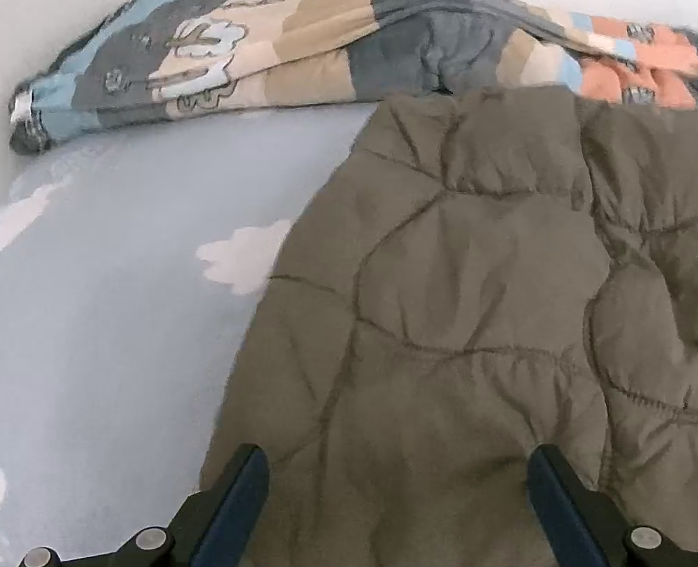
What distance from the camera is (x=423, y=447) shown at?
127 millimetres

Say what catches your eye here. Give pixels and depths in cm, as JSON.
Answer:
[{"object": "patterned blanket", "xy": [403, 50], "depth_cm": 46.5}, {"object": "pale blue bed sheet", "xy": [73, 317], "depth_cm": 30.1}, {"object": "brown quilted jacket", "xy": [543, 359], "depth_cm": 13.4}]

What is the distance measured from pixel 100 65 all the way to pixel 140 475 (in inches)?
24.13

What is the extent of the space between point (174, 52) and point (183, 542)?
64.3 centimetres

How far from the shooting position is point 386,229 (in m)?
0.186

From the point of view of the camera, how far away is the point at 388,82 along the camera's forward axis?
494mm

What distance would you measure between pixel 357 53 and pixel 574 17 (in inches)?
12.84

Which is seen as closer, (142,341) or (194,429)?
(194,429)

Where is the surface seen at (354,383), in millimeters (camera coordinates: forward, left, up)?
(147, -2, -34)

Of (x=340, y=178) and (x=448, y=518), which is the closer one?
(x=448, y=518)

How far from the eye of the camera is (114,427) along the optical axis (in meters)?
0.228

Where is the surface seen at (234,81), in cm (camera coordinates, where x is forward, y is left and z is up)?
(50.9, 15.3, 26.4)

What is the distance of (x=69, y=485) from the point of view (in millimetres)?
199

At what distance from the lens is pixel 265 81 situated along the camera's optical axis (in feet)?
1.654

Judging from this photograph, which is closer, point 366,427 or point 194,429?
point 366,427

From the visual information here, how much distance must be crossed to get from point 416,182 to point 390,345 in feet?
0.292

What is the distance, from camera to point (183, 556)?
0.065 m

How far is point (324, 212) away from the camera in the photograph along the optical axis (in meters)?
0.201
